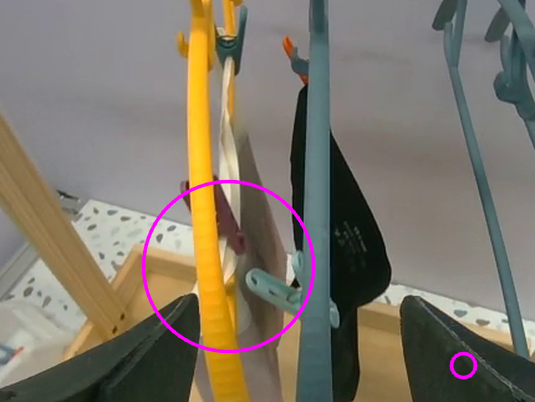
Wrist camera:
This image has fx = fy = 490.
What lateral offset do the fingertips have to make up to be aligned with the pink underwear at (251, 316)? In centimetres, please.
left: 3.3
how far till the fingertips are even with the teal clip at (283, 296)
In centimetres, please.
6.0
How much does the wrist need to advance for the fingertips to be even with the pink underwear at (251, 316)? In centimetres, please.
8.6
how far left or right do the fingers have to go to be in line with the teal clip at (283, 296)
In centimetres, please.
left: 0.9
